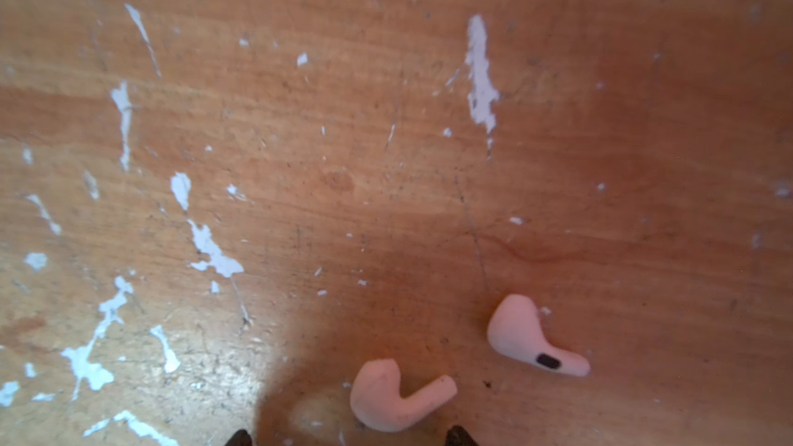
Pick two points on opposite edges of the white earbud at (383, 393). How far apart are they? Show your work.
Physical span ~ 2.5 cm
Endpoints: (352, 385), (435, 409)
Span in pixels = sqrt((435 - 352)**2 + (409 - 385)**2) = 86 px
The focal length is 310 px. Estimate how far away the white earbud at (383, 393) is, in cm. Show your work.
Distance from the camera = focal length * physical span / span in pixels = 310 * 2.5 / 86 = 9.0 cm
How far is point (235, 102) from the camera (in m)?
0.09
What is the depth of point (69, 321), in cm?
9.9
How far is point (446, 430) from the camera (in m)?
0.10
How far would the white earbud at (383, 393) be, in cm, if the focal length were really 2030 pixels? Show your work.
Distance from the camera = focal length * physical span / span in pixels = 2030 * 2.5 / 86 = 59.0 cm
